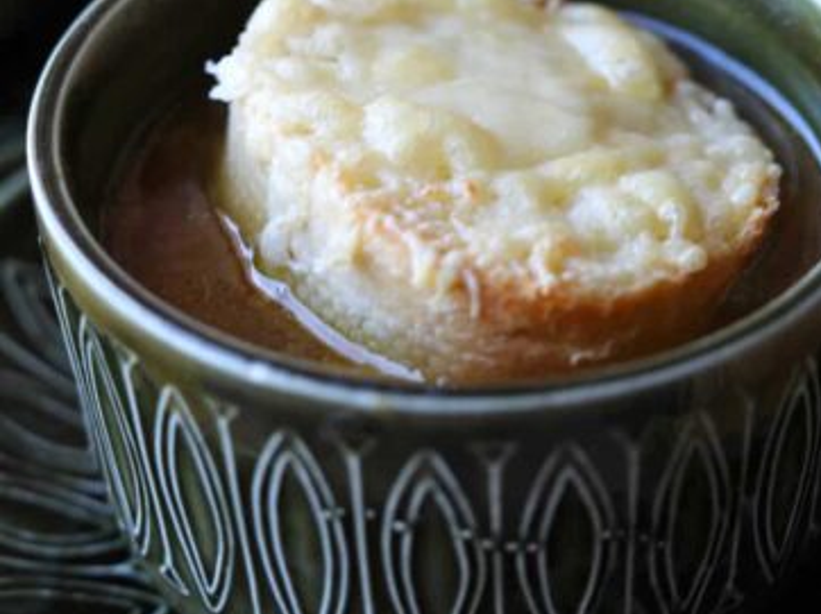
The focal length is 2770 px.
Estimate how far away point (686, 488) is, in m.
0.336
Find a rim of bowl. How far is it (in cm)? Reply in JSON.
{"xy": [463, 399], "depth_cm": 31.9}
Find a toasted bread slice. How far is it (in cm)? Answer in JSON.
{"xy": [484, 175], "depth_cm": 35.8}
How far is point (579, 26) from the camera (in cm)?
39.3
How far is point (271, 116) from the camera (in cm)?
36.3
